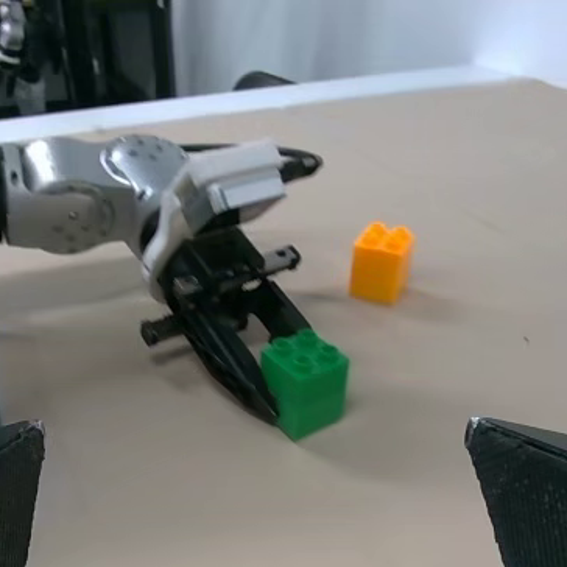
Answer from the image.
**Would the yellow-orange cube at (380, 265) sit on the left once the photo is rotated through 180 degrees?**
yes

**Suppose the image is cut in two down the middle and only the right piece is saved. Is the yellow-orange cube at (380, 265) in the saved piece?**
yes

